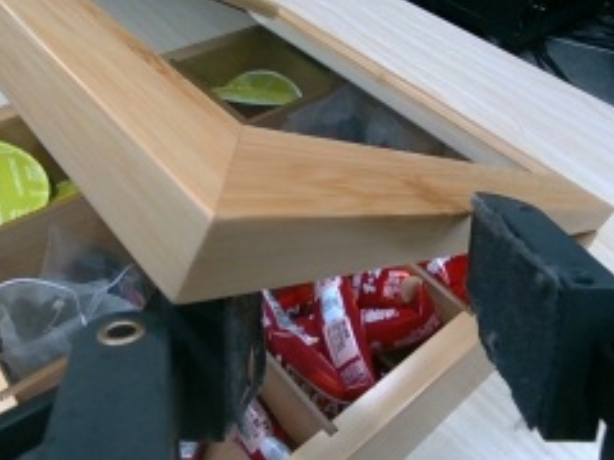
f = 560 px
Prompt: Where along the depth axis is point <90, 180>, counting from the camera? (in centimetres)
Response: 7.7 centimetres

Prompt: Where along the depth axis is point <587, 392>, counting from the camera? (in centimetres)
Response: 7.4 centimetres

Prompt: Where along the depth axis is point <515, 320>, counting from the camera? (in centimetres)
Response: 8.2 centimetres

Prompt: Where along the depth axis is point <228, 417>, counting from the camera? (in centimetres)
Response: 7.5 centimetres

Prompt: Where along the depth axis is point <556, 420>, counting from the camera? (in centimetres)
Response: 7.5 centimetres

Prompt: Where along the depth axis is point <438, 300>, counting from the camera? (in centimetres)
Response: 21.0 centimetres

